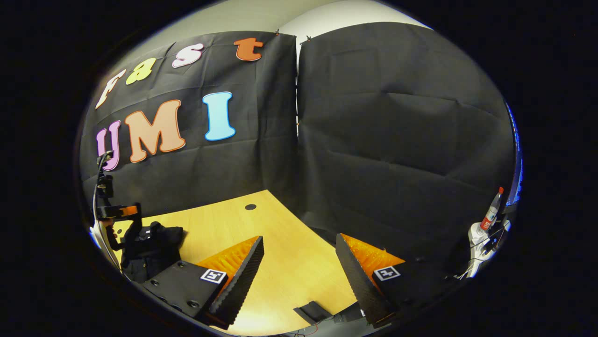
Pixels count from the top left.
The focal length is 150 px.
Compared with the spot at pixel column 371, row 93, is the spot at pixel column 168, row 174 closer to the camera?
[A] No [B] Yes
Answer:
A
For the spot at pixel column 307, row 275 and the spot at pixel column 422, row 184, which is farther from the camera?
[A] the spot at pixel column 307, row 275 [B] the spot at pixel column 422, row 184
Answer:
B
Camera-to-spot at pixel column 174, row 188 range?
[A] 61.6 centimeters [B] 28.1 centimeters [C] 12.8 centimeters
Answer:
A
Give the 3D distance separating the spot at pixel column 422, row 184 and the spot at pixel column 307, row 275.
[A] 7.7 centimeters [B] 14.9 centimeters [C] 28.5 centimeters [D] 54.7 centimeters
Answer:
D
